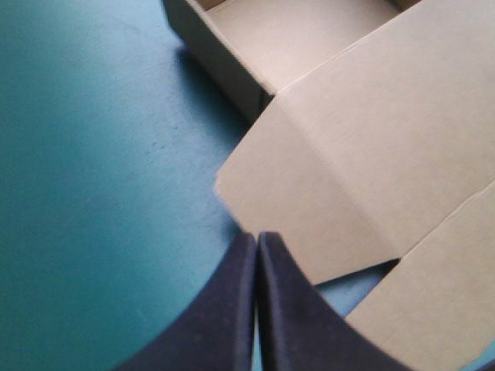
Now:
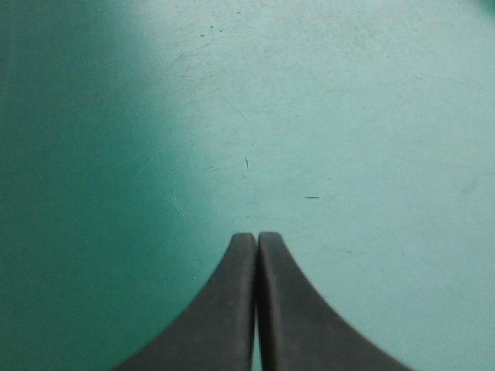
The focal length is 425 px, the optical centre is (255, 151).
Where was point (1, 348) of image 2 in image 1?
out of view
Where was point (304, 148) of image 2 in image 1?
hidden
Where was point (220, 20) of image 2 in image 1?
[161, 136]
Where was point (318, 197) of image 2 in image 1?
hidden
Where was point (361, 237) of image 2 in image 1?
hidden
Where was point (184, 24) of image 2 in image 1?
[131, 142]
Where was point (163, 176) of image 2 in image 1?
[127, 293]
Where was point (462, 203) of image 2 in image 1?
[345, 295]
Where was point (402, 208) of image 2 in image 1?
hidden
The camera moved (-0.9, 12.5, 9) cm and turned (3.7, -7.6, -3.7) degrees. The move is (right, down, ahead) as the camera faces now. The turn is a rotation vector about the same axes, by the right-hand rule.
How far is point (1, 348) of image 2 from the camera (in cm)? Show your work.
Same point in image 1: out of view, so can't triangulate
Depth by eye ~ 23.1 cm
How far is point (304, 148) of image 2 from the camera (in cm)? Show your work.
Same point in image 1: hidden, so can't triangulate
Depth by eye ~ 29.6 cm
